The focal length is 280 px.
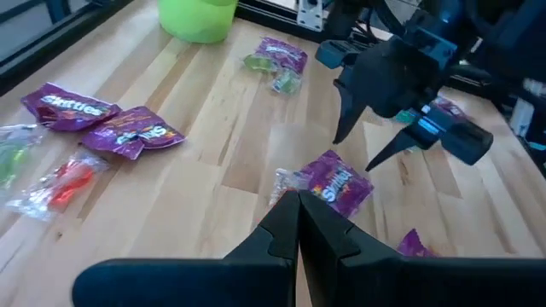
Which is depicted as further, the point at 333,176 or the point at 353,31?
the point at 353,31

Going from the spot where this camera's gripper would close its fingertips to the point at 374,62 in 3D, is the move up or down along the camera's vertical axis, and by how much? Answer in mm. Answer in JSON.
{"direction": "up", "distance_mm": 94}

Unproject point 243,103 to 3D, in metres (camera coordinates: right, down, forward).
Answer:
(-0.041, -0.069, 0.366)

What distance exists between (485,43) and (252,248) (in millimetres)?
214

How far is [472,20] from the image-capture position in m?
0.195

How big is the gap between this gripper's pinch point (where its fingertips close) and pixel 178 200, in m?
0.177

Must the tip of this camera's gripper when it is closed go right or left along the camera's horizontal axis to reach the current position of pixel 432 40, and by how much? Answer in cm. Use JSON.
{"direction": "right", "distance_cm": 11.5}

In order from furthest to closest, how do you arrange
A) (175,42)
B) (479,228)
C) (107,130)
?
(175,42)
(479,228)
(107,130)

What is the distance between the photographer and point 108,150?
25.2 cm

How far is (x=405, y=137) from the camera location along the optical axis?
0.853 ft

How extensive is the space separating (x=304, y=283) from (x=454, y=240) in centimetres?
19.1

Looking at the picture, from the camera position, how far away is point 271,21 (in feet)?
1.714

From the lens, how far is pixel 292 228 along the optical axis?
72mm

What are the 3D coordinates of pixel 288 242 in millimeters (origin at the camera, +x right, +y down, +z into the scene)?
(3, 20, 65)

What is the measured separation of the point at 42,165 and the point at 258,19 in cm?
42.5

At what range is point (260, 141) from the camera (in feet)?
1.082

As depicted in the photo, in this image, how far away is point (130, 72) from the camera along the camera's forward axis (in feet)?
1.146

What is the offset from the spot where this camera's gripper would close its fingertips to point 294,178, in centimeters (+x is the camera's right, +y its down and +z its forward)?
(1.2, 0.6, 19.7)

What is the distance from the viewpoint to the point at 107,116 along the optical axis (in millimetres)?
287

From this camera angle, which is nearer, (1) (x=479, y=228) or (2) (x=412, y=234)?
(2) (x=412, y=234)

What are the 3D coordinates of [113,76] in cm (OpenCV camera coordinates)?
(-19.7, -9.7, 33.6)

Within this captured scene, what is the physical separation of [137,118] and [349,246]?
293mm

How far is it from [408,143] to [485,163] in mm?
258

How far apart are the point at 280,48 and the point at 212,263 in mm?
483

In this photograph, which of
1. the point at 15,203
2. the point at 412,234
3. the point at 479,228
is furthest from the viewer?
the point at 479,228

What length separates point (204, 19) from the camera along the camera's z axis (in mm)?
399

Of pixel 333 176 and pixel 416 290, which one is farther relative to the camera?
pixel 333 176
